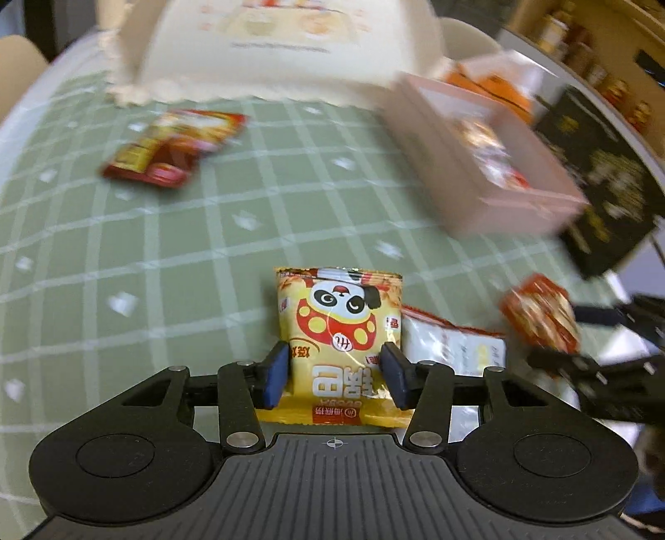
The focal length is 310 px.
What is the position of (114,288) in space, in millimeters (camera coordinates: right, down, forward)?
(-144, 9, 167)

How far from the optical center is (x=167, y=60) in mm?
268

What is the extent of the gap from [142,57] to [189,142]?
31.4 cm

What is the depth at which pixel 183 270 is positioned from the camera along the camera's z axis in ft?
0.62

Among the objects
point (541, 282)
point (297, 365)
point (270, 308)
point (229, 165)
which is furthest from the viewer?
point (229, 165)

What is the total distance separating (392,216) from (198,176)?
0.17 meters

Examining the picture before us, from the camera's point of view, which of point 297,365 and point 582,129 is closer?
point 297,365

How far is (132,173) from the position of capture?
0.20 m

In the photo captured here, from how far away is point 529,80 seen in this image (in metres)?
0.34

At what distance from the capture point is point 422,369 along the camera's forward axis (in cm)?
10.5

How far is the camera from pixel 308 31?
11.54 inches

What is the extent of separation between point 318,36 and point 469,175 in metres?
0.25

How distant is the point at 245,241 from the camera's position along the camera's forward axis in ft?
0.69

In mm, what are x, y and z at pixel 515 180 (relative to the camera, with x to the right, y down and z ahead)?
(226, -117, 327)

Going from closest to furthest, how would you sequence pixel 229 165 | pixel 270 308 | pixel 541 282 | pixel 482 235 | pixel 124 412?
1. pixel 124 412
2. pixel 270 308
3. pixel 541 282
4. pixel 229 165
5. pixel 482 235

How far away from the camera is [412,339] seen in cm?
16.8

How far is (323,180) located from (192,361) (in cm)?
18.1

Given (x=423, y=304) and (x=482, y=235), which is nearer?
(x=423, y=304)

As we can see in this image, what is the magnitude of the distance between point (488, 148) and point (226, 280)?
0.35m

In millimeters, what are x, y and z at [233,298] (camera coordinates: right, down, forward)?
(-63, 15, 188)

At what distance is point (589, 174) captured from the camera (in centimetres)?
28.2

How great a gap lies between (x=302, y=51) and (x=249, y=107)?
102 mm
